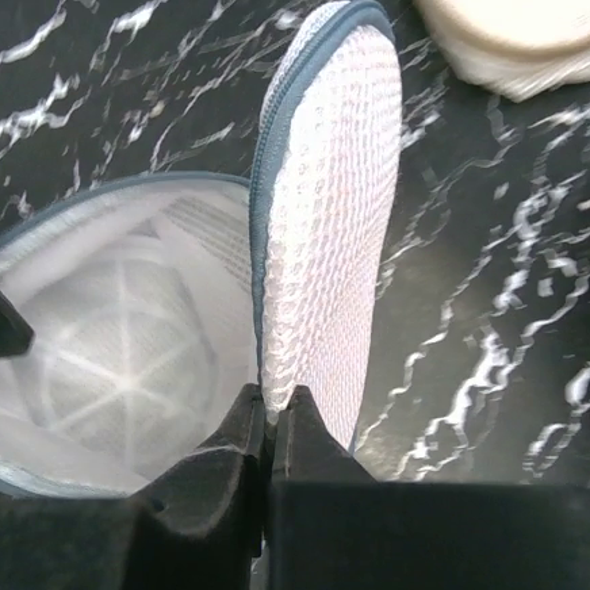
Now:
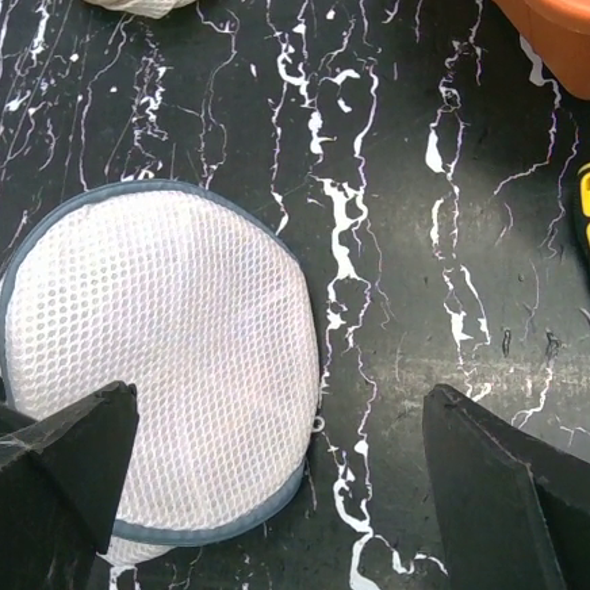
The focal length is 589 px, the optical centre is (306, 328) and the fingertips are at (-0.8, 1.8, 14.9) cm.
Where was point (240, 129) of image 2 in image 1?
[457, 230]
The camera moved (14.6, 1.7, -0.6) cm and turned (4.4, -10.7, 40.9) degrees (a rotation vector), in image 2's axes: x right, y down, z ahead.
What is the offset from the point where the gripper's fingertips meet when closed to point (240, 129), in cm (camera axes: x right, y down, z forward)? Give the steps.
In image 1: (457, 230)
Lens distortion: small
Corrected for the turn = (457, 230) rotated by (-4.4, 10.7, -40.9) degrees = (476, 153)
Disparity in x = 476 − 240 = 236 px
Pixels from centre = 476 − 306 = 170 px
Depth = (focal length × move right − pixels from centre × move ahead) / disparity = (589 × 14.6 − 170 × (-0.6)) / 236 = (8599.4 − (-102)) / 236 = 8701.4 / 236 = 36.9 cm
Right of the camera = (x − centre x) × depth / focal length = (240 − 306) × 36.9 / 589 = -4.1 cm
Down from the camera = (y − centre y) × depth / focal length = (129 − 328) × 36.9 / 589 = -12.5 cm
Offset = (right, down, depth) − fingertips = (-4.1, -12.5, 36.9) − (-0.8, 1.8, 14.9) = (-3.3, -14.3, 22.0) cm
Between the fingers? no
